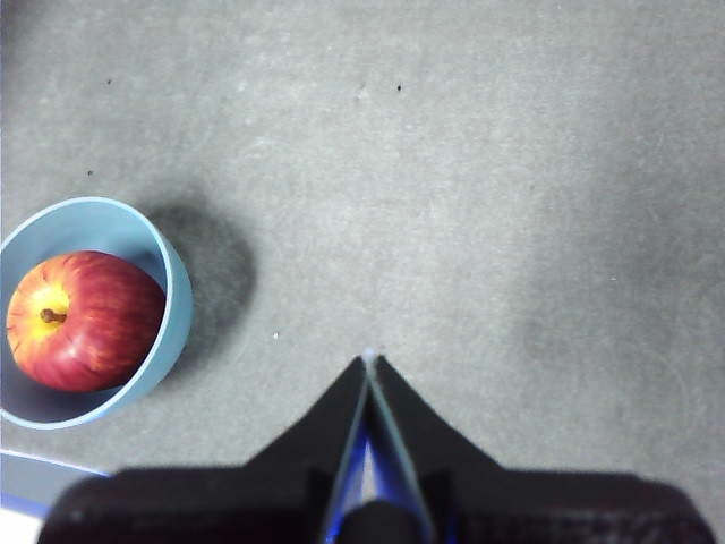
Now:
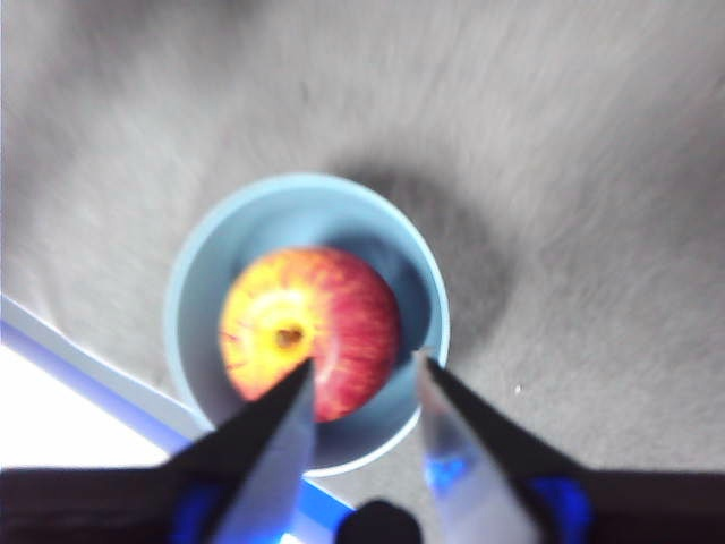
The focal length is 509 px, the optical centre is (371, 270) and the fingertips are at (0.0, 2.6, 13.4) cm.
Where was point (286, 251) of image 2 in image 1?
[54, 261]
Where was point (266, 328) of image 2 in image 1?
[34, 312]
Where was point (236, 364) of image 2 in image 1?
[14, 347]
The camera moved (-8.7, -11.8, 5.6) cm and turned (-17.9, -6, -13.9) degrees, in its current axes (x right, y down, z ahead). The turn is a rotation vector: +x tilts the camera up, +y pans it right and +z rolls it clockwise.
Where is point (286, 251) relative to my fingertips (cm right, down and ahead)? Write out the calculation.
In image 1: (54, 261)
Lens distortion: small
Corrected for the turn = (54, 261) rotated by (17.9, 6, 13.9) degrees = (133, 29)
Shift in y = 29 − 251 = -222 px
Pixels from centre = 29 − 270 = -241 px
Depth = (focal length × move down − pixels from centre × move ahead) ÷ shift = (509 × (-11.8) − (-241) × 5.6) ÷ (-222) = (-6006.2 − (-1349.6)) ÷ (-222) = -4656.6 ÷ (-222) = 21.0 cm
Right of the camera = (x − centre x) × depth ÷ focal length = (286 − 371) × 21.0 ÷ 509 = -3.5 cm
Down from the camera = (y − centre y) × depth ÷ focal length = (251 − 270) × 21.0 ÷ 509 = -0.8 cm
From the fingertips = (right, down, depth) − fingertips = (-3.5, -0.8, 21.0) − (0.0, 2.6, 13.4) = (-3.5, -3.4, 7.6) cm
Is that point where the fingertips would close? no
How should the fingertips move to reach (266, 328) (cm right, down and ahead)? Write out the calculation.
In image 1: (34, 312)
Lens distortion: small
Corrected for the turn = (34, 312) rotated by (17.9, 6, 13.9) degrees = (111, 79)
Shift in y = 79 − 328 = -249 px
Pixels from centre = 79 − 270 = -191 px
Depth = (focal length × move down − pixels from centre × move ahead) ÷ shift = (509 × (-11.8) − (-191) × 5.6) ÷ (-249) = (-6006.2 − (-1069.6)) ÷ (-249) = -4936.6 ÷ (-249) = 19.8 cm
Right of the camera = (x − centre x) × depth ÷ focal length = (266 − 371) × 19.8 ÷ 509 = -4.1 cm
Down from the camera = (y − centre y) × depth ÷ focal length = (328 − 270) × 19.8 ÷ 509 = 2.3 cm
From the fingertips = (right, down, depth) − fingertips = (-4.1, 2.3, 19.8) − (0.0, 2.6, 13.4) = (-4.1, -0.3, 6.4) cm
Is that point where the fingertips would close? no
